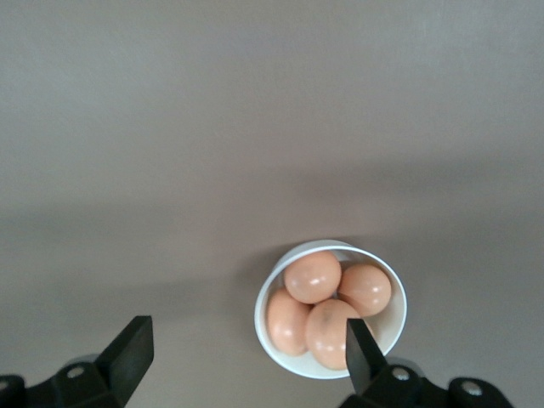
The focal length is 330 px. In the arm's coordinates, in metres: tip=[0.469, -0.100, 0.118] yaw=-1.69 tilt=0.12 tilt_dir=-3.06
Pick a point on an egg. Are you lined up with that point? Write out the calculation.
Egg: pixel (313, 275)
Spot straight below the gripper: (256, 242)
Offset right in the picture ≈ 0.042 m
Offset up in the picture ≈ -0.010 m
Picture right, in the arm's axes = (cos(yaw), sin(yaw)) = (cos(-1.69), sin(-1.69)) = (-0.119, -0.993)
Picture up, in the arm's axes = (-sin(yaw), cos(yaw)) = (0.993, -0.119)
Move = offset right * picture right + offset up * picture up = 0.042 * (-0.119, -0.993) + (-0.010) * (0.993, -0.119) = (-0.015, -0.041) m
Goal = tip + move = (0.469, -0.100) + (-0.015, -0.041) = (0.454, -0.141) m
Distance to move = sqrt((-0.015)^2 + (-0.041)^2) = 0.044 m
Lined up (within 0.02 m)? 0.044 >= 0.02, so no
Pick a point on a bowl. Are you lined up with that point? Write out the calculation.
Bowl: pixel (263, 298)
Spot straight below the gripper: (256, 242)
Offset right in the picture ≈ 0.006 m
Offset up in the picture ≈ -0.039 m
Picture right, in the arm's axes = (cos(yaw), sin(yaw)) = (cos(-1.69), sin(-1.69)) = (-0.119, -0.993)
Picture up, in the arm's axes = (-sin(yaw), cos(yaw)) = (0.993, -0.119)
Move = offset right * picture right + offset up * picture up = 0.006 * (-0.119, -0.993) + (-0.039) * (0.993, -0.119) = (-0.039, -0.001) m
Goal = tip + move = (0.469, -0.100) + (-0.039, -0.001) = (0.430, -0.101) m
Distance to move = sqrt((-0.039)^2 + (-0.001)^2) = 0.039 m
Lined up (within 0.02 m)? 0.039 >= 0.02, so no
